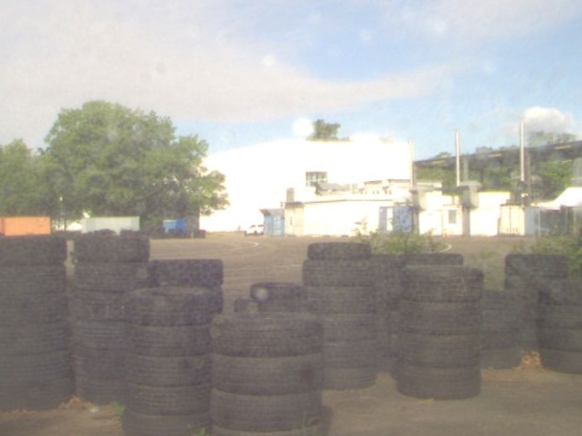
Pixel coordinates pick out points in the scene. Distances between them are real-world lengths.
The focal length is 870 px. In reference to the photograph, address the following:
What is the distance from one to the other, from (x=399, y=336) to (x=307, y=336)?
3.01m

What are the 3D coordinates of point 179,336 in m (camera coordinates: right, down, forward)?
(-0.72, 0.73, 5.54)

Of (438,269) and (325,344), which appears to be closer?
(325,344)

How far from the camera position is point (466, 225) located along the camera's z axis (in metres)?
78.9

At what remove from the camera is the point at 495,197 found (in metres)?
76.1

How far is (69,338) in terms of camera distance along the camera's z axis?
678 cm

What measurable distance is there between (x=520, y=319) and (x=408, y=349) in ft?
7.19

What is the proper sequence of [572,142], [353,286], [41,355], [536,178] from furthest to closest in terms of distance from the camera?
[536,178] > [572,142] > [353,286] > [41,355]

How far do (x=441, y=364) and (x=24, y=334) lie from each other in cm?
326

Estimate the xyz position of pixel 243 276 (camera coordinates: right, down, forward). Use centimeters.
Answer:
(-125, 147, 2263)

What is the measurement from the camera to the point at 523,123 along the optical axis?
70.9m

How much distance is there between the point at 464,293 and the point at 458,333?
316mm

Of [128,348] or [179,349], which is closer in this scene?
[179,349]

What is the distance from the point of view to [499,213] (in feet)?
203

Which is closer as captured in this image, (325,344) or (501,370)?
(325,344)

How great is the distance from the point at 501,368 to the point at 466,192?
6963 centimetres

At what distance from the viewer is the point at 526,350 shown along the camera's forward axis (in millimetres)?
9156

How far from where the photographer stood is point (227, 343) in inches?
200

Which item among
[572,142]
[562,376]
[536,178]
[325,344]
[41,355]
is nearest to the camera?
[325,344]

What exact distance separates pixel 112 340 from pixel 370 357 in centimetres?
223

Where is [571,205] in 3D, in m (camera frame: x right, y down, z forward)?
(19.61, -0.87, 62.66)

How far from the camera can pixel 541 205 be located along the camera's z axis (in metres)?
65.4

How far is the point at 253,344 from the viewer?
4971mm
